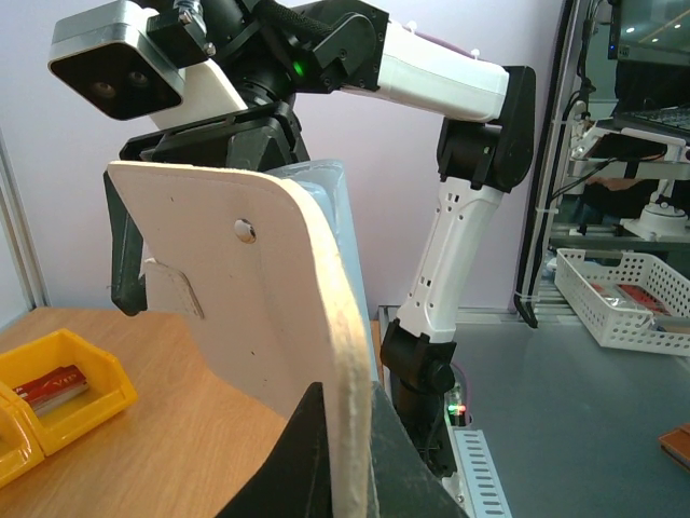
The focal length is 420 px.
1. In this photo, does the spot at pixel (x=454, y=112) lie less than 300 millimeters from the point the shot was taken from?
No.
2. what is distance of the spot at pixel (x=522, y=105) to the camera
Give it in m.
About 0.427 meters.
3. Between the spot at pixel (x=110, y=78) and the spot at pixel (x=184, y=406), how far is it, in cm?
Estimated: 53.5 centimeters.
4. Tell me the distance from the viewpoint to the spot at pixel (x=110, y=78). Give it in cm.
Looks like 18.2 centimeters.
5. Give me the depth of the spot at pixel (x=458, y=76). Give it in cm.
Roughly 38.1 centimeters from the viewpoint.
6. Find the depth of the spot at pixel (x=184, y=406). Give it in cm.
Its depth is about 61.0 centimeters.
